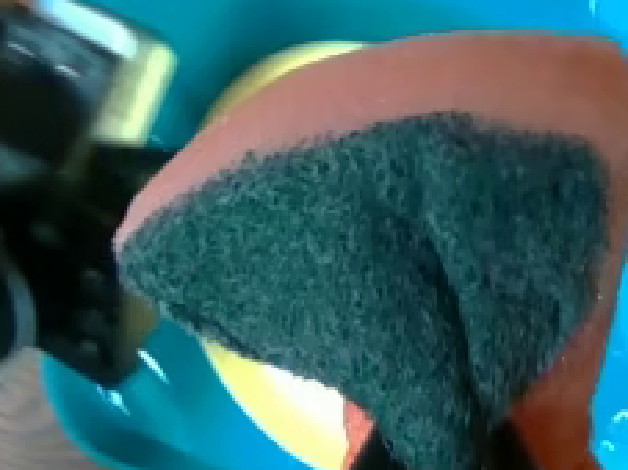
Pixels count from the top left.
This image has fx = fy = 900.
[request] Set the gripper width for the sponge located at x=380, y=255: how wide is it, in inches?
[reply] 1.4 inches.
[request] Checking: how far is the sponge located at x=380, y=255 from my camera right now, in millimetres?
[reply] 88 millimetres.
